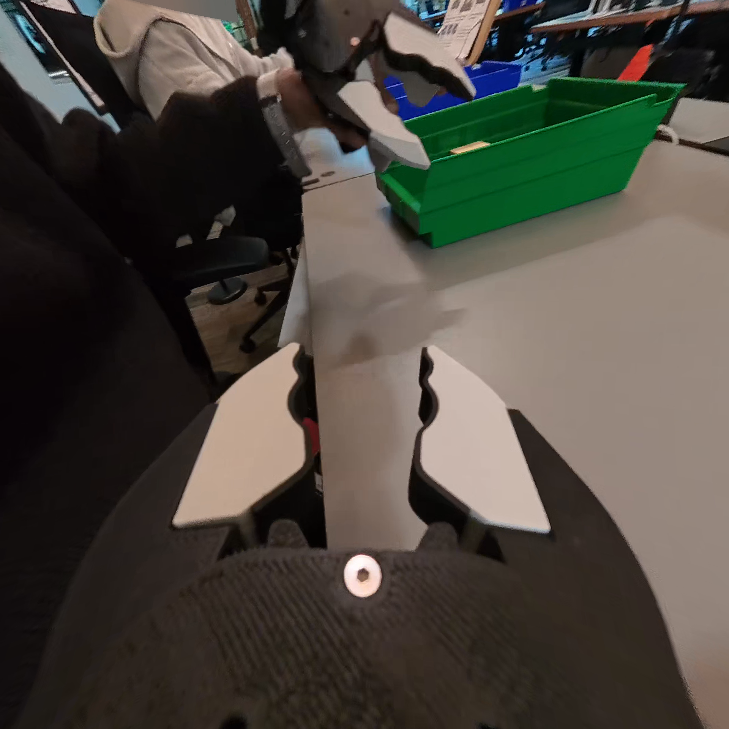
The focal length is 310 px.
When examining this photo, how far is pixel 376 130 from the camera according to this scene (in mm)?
252

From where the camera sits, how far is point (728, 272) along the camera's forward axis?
27.3cm

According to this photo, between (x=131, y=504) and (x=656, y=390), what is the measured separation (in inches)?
11.53

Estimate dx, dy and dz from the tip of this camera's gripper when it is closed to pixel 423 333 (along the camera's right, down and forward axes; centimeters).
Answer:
(5.7, -2.3, 15.0)

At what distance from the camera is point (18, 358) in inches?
6.52

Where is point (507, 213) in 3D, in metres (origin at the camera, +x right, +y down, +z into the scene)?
(0.178, -0.188, 0.381)

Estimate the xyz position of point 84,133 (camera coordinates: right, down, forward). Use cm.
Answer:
(-26.6, -22.0, 29.1)

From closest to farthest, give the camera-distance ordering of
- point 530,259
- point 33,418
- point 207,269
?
1. point 33,418
2. point 530,259
3. point 207,269

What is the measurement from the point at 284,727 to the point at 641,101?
517mm

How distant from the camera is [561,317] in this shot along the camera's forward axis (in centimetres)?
27.4

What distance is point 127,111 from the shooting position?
33.01 inches

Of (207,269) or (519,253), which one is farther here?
(207,269)

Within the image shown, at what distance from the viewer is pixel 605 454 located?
0.191 m

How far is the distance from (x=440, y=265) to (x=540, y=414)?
0.713ft

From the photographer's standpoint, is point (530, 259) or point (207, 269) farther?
point (207, 269)

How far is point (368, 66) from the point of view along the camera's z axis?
0.924ft

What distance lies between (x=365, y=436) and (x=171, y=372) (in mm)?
182

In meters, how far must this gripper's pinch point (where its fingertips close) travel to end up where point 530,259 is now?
0.291

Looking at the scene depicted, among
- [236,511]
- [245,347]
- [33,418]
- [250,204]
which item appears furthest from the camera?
[245,347]

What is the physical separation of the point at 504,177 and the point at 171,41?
86.6 centimetres

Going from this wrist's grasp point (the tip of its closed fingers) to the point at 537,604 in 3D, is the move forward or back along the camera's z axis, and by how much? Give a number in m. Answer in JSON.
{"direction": "back", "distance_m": 0.098}

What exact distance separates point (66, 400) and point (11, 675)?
13.0cm

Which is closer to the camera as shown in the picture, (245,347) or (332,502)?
(332,502)

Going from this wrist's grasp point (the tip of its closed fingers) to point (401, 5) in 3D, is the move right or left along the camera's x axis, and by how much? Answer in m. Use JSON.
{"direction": "right", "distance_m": 0.031}

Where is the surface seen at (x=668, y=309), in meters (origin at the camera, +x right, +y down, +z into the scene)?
(0.256, -0.046, 0.258)

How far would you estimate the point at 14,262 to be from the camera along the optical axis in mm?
174

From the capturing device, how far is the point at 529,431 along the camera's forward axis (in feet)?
0.279
